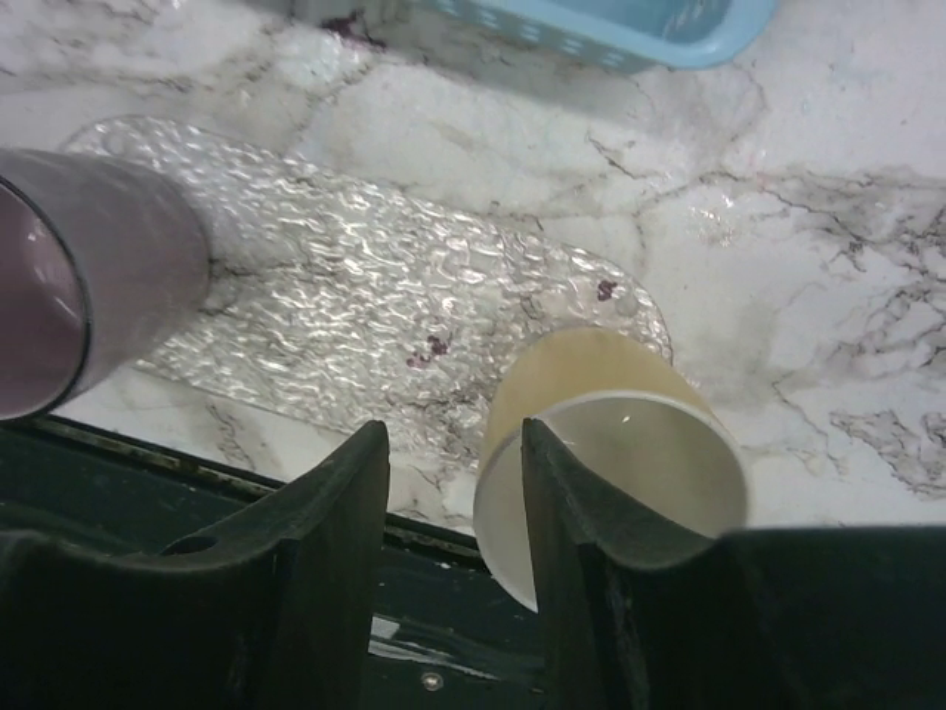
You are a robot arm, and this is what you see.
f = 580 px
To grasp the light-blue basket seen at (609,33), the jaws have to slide right.
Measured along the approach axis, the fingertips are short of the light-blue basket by 81 mm.
